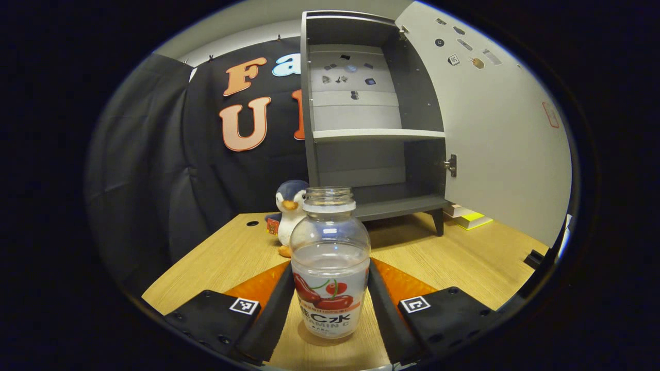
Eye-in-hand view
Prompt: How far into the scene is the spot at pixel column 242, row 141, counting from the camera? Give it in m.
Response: 0.75

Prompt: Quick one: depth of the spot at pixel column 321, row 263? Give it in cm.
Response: 10

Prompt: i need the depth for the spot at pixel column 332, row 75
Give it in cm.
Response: 56

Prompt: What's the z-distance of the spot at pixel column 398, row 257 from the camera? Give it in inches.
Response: 15

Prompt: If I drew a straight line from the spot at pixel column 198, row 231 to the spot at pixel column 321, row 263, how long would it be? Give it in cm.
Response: 99

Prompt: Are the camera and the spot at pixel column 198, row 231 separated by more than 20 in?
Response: yep

